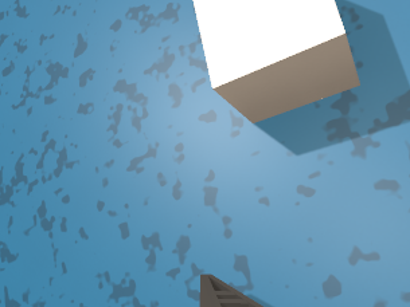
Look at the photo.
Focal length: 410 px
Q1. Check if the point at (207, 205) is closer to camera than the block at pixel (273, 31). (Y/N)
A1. N

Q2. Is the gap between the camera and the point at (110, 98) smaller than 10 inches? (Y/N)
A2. Y

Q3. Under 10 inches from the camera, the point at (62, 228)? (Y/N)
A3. Y

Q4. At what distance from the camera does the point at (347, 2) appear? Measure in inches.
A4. Around 4.8 inches

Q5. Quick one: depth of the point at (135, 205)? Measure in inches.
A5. Around 5.3 inches

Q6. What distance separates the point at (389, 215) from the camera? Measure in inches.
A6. Around 4.1 inches

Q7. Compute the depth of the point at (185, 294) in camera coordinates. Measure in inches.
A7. Around 4.7 inches

